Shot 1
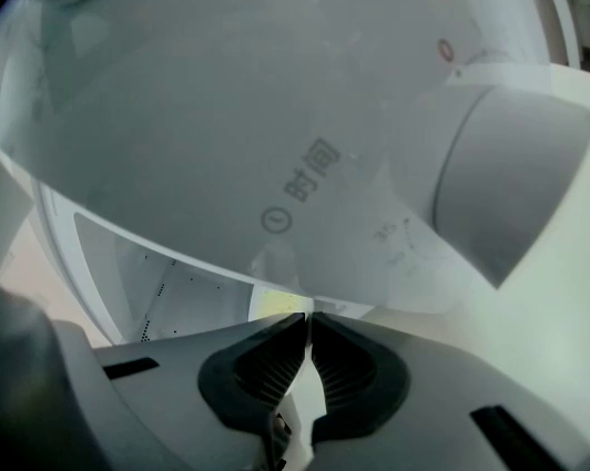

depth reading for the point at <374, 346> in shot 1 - 0.061 m
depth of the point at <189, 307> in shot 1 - 0.309 m
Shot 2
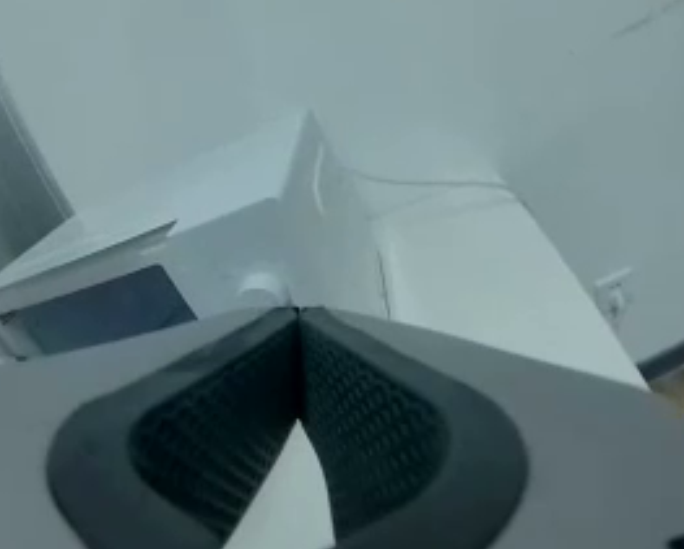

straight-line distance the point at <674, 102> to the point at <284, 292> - 0.779 m
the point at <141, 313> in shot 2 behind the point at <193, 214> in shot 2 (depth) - 0.375 m
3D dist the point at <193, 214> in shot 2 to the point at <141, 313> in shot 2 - 0.457 m
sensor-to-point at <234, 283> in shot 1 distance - 0.411 m
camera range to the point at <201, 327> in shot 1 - 0.292 m
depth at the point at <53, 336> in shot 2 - 0.503 m
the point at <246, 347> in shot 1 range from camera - 0.063 m
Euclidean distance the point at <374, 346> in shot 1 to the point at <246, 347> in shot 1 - 0.054 m
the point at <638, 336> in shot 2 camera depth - 0.899 m
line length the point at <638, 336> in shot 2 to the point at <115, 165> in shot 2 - 1.251 m
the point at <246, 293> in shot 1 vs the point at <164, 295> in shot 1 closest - the point at <164, 295> in shot 1
